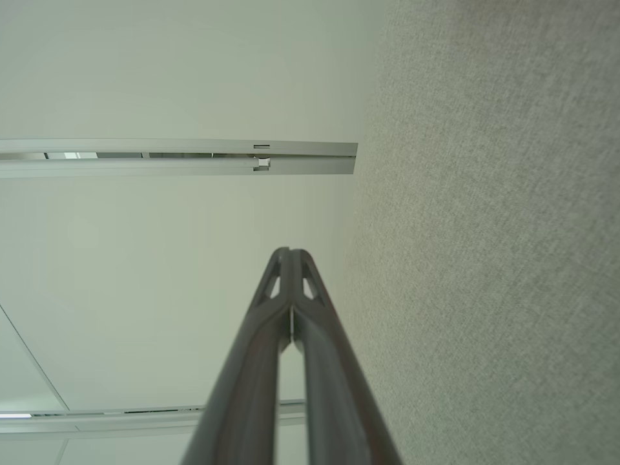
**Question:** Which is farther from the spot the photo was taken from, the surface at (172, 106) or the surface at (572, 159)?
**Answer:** The surface at (172, 106) is the more distant one.

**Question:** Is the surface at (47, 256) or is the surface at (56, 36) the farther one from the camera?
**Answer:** The surface at (47, 256).

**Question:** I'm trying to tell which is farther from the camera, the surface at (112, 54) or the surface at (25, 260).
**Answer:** The surface at (25, 260), it's more distant.

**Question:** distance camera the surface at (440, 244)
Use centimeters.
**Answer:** It's about 22.9 cm away.

